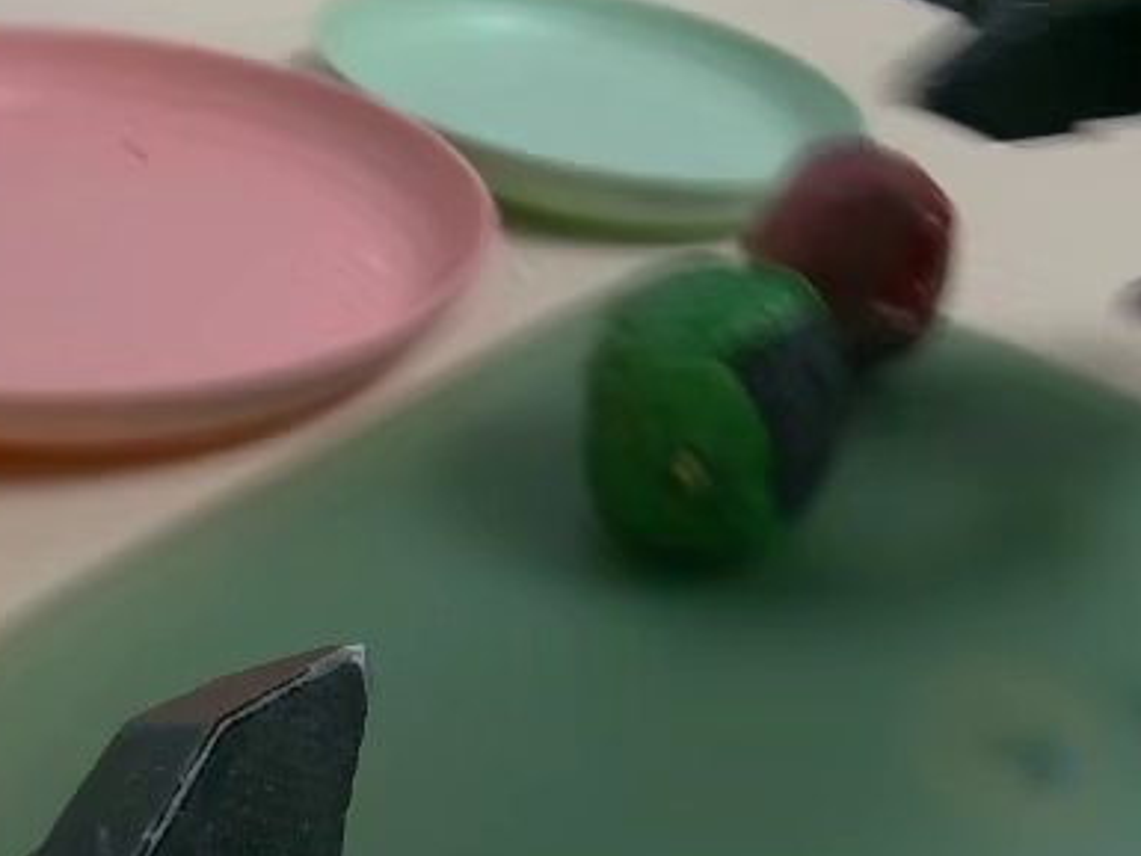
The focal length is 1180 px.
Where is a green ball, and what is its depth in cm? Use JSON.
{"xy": [718, 389], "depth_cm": 21.1}
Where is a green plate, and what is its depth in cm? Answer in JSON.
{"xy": [706, 134], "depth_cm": 44.5}
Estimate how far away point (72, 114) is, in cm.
34.4
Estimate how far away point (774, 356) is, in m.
0.217
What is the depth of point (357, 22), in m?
0.428
